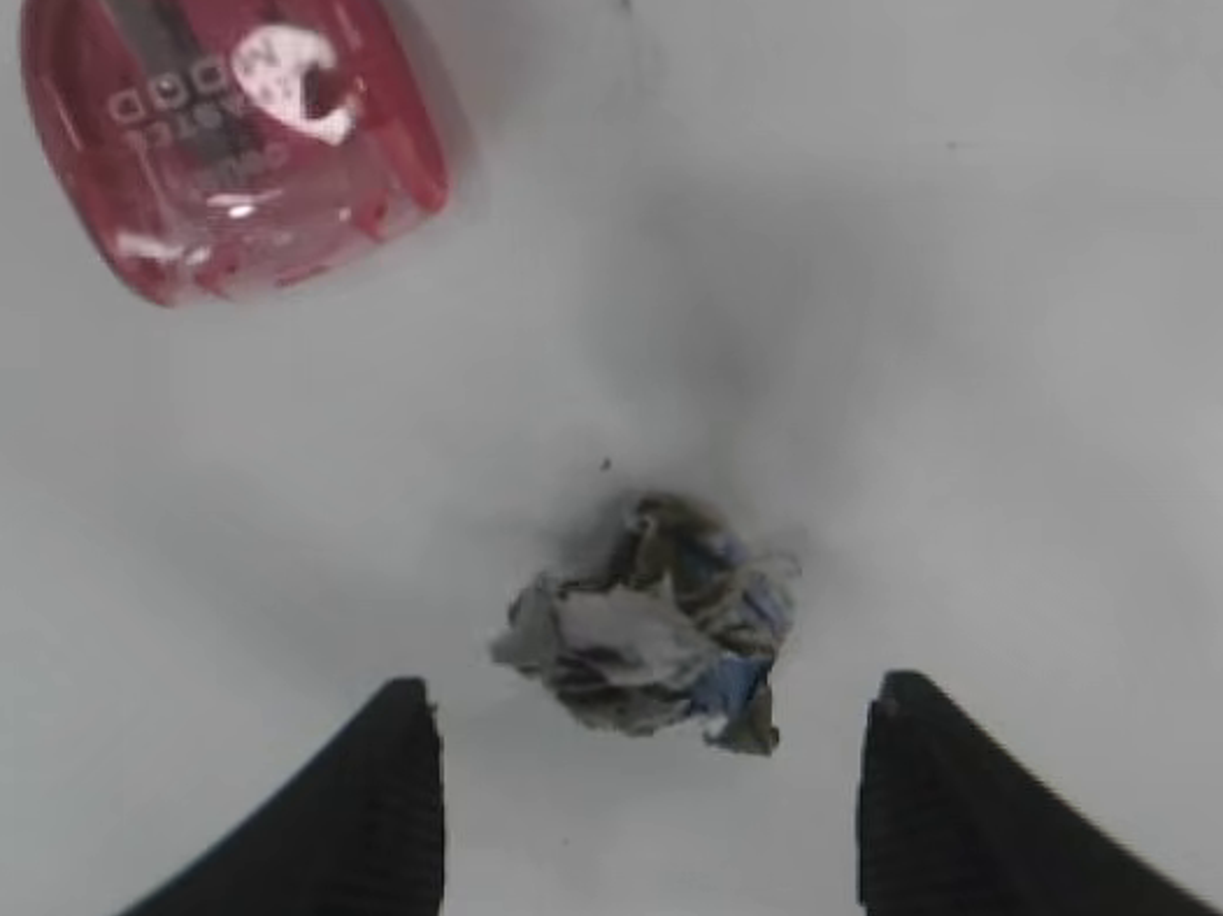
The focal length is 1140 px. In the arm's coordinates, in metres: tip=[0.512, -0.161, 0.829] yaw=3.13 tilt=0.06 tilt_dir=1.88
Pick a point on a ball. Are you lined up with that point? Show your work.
Ball: pixel (649, 635)
Spot straight below the gripper: (643, 657)
Error right in the image ≈ 0.001 m
Error up in the image ≈ 0.004 m
Image right, in the arm's axes = (cos(yaw), sin(yaw)) = (cos(3.13), sin(3.13)) = (-1.000, 0.012)
Image up, in the arm's axes = (-sin(yaw), cos(yaw)) = (-0.012, -1.000)
Move = error right * image right + error up * image up = 0.001 * (-1.000, 0.012) + 0.004 * (-0.012, -1.000) = (-0.001, -0.004) m
Goal = tip + move = (0.512, -0.161) + (-0.001, -0.004) = (0.511, -0.165) m
Distance to move = sqrt((-0.001)^2 + (-0.004)^2) = 0.004 m
Lined up (within 0.02 m)? 0.004 < 0.02, so yes
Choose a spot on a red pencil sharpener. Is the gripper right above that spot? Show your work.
Red pencil sharpener: pixel (238, 119)
Spot straight below the gripper: (643, 657)
Error right in the image ≈ -0.041 m
Error up in the image ≈ 0.056 m
Image right, in the arm's axes = (cos(yaw), sin(yaw)) = (cos(3.13), sin(3.13)) = (-1.000, 0.012)
Image up, in the arm's axes = (-sin(yaw), cos(yaw)) = (-0.012, -1.000)
Move = error right * image right + error up * image up = -0.041 * (-1.000, 0.012) + 0.056 * (-0.012, -1.000) = (0.040, -0.056) m
Goal = tip + move = (0.512, -0.161) + (0.040, -0.056) = (0.552, -0.217) m
Distance to move = sqrt(0.040^2 + (-0.056)^2) = 0.069 m
Lined up (within 0.02 m)? 0.069 >= 0.02, so no
